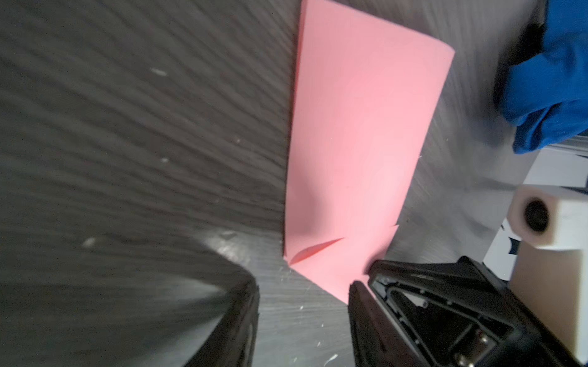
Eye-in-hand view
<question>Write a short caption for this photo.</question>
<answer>Robot gripper near folded pink sheet</answer>
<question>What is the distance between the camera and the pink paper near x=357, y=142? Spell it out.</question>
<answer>ninety-nine millimetres</answer>
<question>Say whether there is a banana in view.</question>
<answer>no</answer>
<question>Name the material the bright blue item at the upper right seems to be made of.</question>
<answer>fabric</answer>
